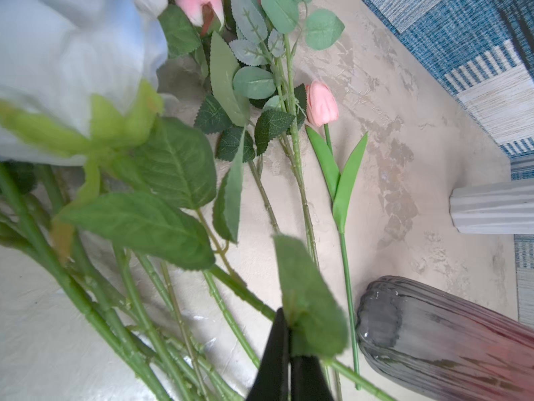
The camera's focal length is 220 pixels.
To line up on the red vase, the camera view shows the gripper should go down.
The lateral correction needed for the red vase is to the right.
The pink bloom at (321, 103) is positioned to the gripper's right.
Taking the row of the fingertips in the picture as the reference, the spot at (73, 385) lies below it.
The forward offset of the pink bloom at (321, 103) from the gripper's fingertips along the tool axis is 7.3 inches.
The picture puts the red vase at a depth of 7.3 inches.
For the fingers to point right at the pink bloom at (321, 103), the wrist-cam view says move up.
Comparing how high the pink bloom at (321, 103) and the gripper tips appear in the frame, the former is higher.
